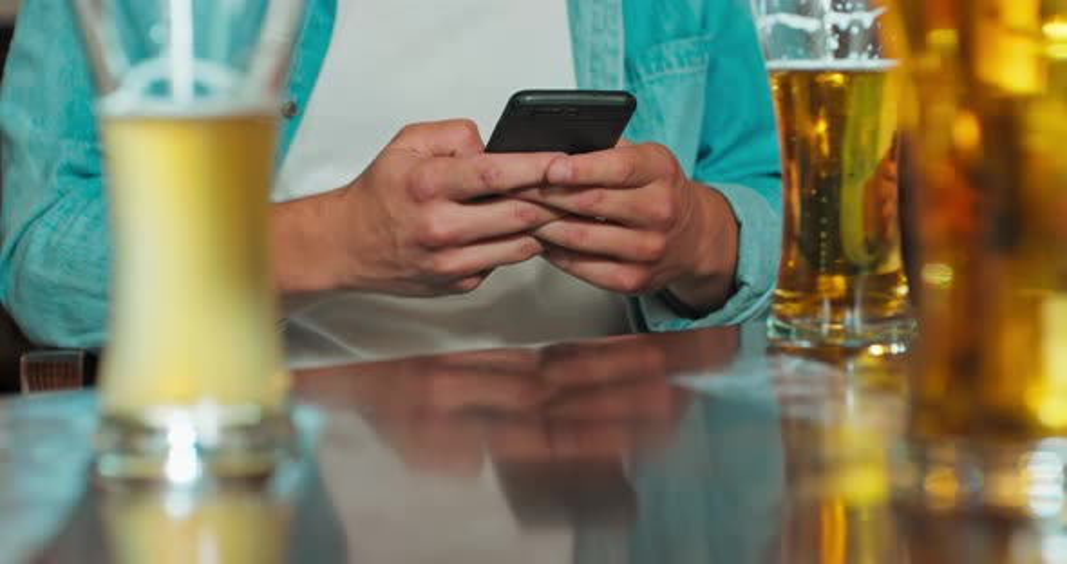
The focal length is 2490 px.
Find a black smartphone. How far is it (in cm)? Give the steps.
Position in the image: (563, 122)
Edges: (492, 132), (635, 109)
Span in pixels = sqrt((635 - 492)^2 + (132 - 109)^2) = 145 px
True span: about 7.3 cm
Distance = focal length * true span / span in pixels = 2490 * 7.3 / 145 = 125.4 cm
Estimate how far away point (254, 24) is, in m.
0.843
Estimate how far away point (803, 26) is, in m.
1.097
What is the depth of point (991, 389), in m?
0.810
